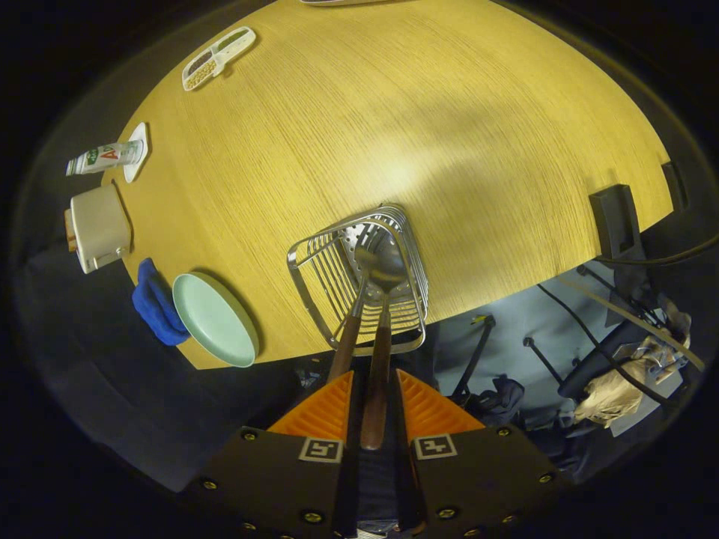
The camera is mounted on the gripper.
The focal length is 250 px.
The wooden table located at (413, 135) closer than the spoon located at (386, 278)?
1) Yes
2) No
1
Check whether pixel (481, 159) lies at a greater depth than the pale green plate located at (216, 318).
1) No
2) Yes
1
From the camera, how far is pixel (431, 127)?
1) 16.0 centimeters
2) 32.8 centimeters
1
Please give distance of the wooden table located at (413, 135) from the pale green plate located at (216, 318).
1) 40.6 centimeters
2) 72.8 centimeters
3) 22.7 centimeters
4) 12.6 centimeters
1
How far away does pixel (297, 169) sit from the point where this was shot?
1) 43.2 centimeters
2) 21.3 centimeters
2
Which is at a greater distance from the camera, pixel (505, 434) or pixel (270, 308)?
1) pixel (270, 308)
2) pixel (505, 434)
1
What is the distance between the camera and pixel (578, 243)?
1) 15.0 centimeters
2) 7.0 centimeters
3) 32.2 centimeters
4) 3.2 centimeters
1
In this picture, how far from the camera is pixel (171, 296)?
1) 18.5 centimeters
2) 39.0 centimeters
2
